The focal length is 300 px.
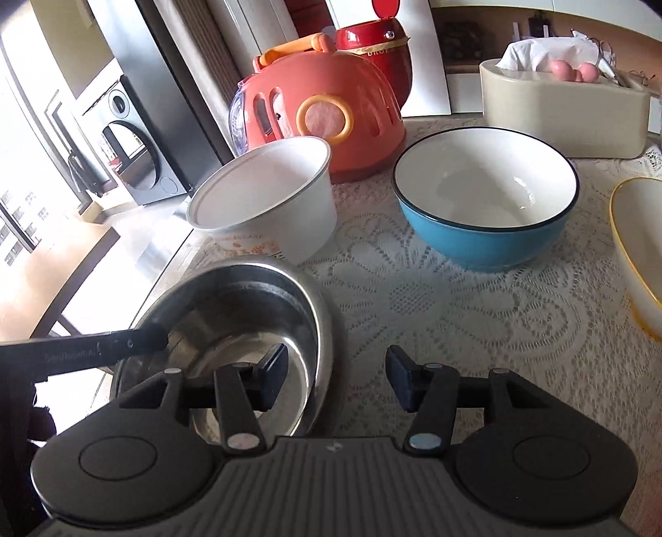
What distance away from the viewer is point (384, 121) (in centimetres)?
30.6

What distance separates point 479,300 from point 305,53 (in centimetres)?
31.6

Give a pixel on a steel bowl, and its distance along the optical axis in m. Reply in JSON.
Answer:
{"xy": [247, 305], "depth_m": 0.192}

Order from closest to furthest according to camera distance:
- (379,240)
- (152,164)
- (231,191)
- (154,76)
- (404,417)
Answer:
(404,417)
(379,240)
(231,191)
(154,76)
(152,164)

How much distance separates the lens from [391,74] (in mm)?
922

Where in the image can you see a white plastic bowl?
(269, 198)

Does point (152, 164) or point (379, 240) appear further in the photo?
point (152, 164)

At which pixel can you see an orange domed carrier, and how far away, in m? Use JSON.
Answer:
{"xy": [322, 112], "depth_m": 0.284}

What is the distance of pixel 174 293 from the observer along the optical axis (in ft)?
0.597

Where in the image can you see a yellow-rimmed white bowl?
[636, 248]

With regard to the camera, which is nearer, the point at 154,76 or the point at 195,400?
the point at 195,400

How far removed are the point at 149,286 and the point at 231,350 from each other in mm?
1210

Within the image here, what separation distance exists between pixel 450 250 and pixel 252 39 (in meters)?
1.465

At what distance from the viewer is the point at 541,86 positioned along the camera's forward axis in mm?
214

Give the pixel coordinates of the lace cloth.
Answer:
[456, 310]

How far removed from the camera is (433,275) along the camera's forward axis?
0.764 feet

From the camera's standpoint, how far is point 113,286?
131.6 cm

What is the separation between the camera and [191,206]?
27.6cm

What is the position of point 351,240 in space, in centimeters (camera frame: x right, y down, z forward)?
(1.6, -3.6, 28.6)

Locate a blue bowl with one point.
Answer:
(485, 193)

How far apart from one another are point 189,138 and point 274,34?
66.2 centimetres

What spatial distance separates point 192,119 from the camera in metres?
1.218

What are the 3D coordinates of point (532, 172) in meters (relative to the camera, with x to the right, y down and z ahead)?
(0.160, -0.086, 0.202)
